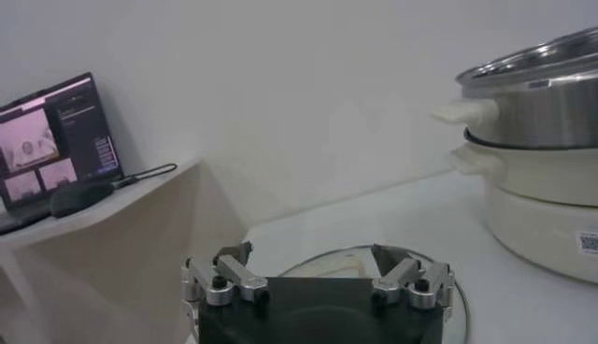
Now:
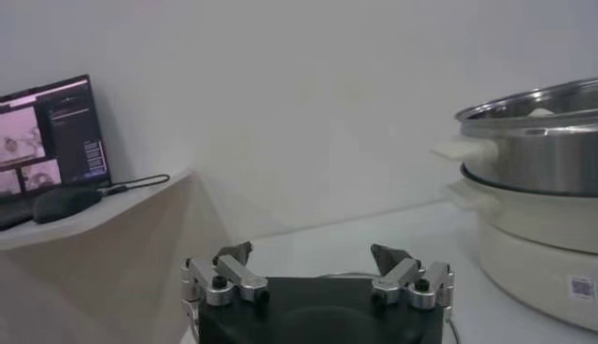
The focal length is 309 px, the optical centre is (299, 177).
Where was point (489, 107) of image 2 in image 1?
[492, 66]
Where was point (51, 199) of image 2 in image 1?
[66, 195]
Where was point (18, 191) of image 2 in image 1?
[38, 190]
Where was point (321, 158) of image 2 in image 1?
[326, 135]
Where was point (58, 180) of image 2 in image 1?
[74, 178]
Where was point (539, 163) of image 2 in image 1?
[542, 117]
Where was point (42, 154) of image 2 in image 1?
[57, 154]
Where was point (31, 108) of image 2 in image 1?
[41, 110]
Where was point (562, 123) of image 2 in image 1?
[568, 72]
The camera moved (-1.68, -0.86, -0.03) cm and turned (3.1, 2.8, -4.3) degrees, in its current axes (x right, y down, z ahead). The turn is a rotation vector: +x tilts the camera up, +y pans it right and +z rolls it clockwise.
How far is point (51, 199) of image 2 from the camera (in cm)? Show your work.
Same point in image 1: (66, 195)
Lens distortion: small
With the camera's turn undone = (66, 195) rotated by (-3.1, -2.8, 4.3) degrees = (39, 194)
Parallax in x = 39 - 51 = -12 px
Pixels from centre = 39 - 299 = -260 px
Depth = (focal length · move right - pixels from centre · move ahead) / parallax = (309 · (-1.68) - (-260) · (-0.03)) / (-12) = (-519.12 - 7.8) / (-12) = -526.92 / (-12) = 43.9 cm
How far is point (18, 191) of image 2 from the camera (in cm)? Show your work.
Same point in image 1: (38, 190)
Lens distortion: small
With the camera's turn undone = (38, 190) rotated by (-3.1, -2.8, 4.3) degrees = (10, 187)
Parallax in x = 10 - 18 = -8 px, too small to triangulate
Depth ≈ 71.9 cm
